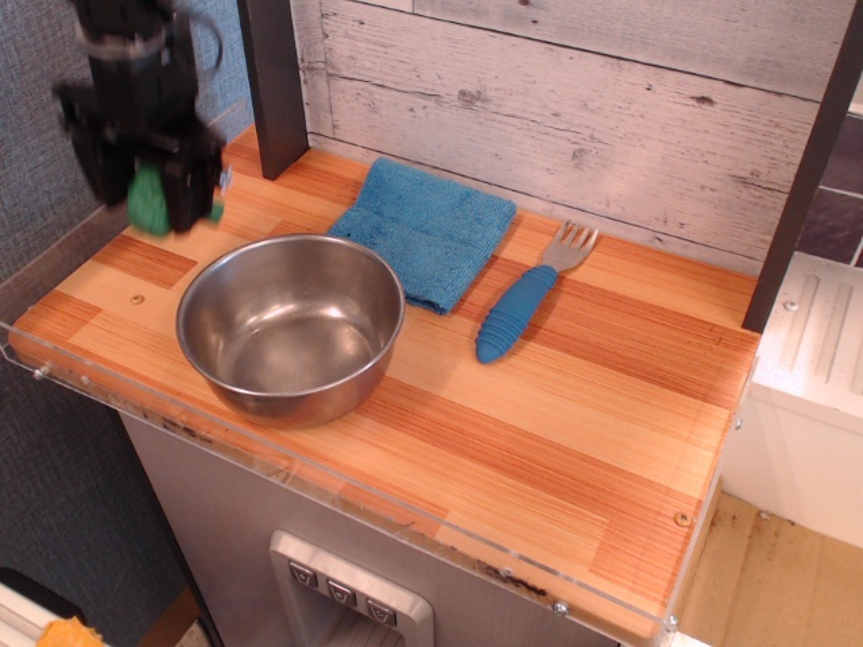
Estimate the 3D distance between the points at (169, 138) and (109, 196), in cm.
7.5
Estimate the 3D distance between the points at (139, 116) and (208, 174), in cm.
4.2
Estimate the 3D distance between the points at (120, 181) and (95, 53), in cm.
10.2
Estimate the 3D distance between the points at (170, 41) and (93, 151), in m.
0.077
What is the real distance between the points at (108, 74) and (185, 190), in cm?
6.5
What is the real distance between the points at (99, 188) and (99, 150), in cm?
2.6
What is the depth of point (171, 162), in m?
0.421
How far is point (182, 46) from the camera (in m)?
0.409
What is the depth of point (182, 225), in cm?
44.1
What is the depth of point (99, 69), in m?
0.391
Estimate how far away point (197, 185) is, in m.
0.427
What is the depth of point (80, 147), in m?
0.432
